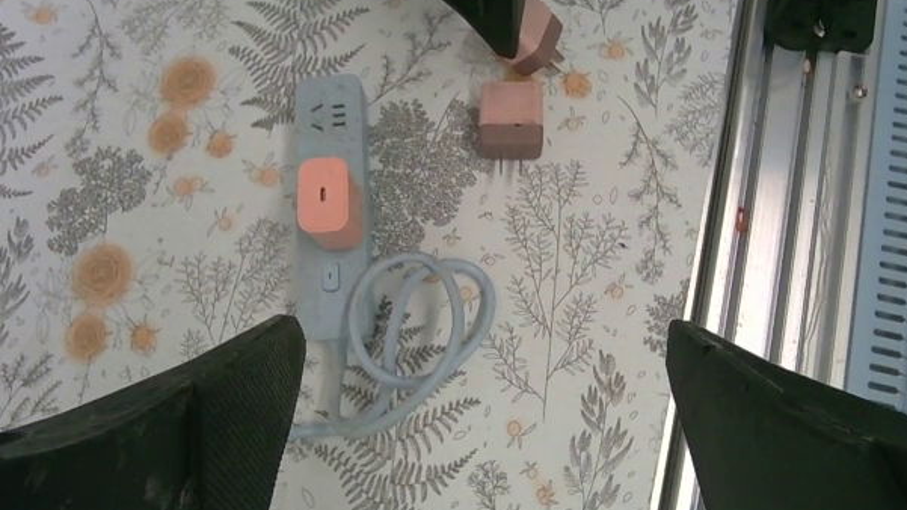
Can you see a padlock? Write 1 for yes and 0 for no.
0
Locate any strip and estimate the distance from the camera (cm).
(323, 119), 38.2 cm
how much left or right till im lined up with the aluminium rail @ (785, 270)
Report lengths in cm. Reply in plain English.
About 19.5 cm right.
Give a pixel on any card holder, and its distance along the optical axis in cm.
I can't tell, because I don't see any card holder.
